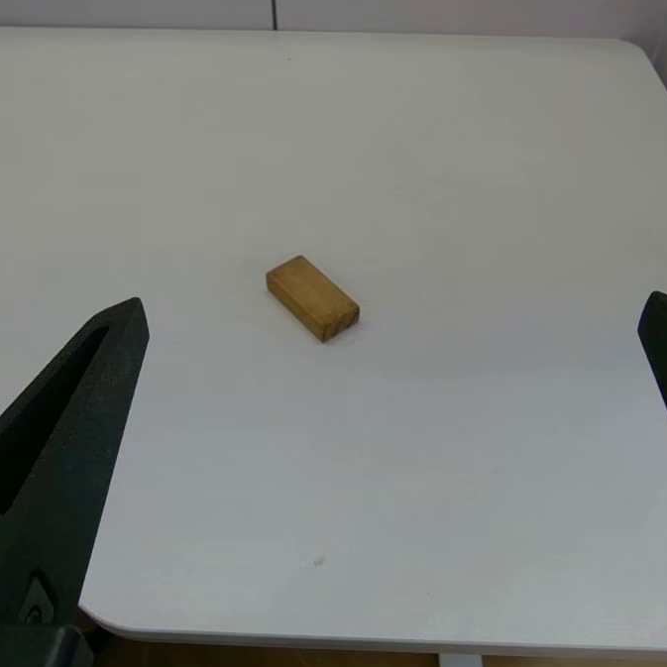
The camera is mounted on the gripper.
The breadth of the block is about 31 mm.
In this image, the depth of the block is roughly 390 mm.
